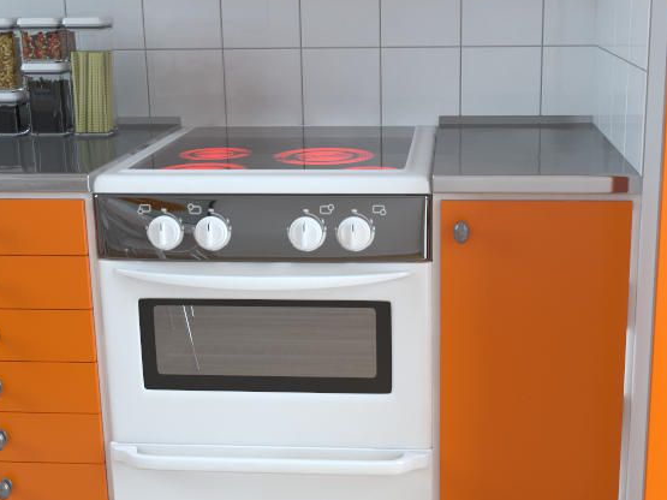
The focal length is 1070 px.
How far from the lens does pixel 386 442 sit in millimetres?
2002

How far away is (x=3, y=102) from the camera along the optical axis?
2395 mm

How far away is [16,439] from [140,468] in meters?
0.26

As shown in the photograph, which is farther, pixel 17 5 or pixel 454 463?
pixel 17 5

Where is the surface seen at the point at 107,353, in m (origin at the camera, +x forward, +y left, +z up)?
(2.02, 0.43, -0.20)

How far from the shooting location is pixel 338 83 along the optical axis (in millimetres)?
2514

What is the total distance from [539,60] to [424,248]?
0.76 meters

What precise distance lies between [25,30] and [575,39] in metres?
1.23

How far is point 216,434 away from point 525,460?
1.92 feet

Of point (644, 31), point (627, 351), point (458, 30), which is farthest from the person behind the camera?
point (458, 30)

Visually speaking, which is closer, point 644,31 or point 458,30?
point 644,31

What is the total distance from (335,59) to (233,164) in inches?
23.4

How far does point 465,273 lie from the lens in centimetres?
190

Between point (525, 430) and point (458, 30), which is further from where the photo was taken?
point (458, 30)

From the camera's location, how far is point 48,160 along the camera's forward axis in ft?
6.86

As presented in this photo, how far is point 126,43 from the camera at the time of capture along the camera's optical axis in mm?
2548

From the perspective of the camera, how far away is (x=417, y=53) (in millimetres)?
2475

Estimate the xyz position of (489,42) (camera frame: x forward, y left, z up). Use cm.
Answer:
(245, -36, 48)

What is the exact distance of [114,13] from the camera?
99.7 inches

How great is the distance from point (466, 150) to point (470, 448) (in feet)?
1.91

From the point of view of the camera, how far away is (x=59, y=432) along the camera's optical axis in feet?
6.80

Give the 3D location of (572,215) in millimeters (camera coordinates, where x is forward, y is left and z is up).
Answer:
(1855, -420, 60)

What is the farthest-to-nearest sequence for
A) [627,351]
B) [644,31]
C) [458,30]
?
[458,30]
[627,351]
[644,31]
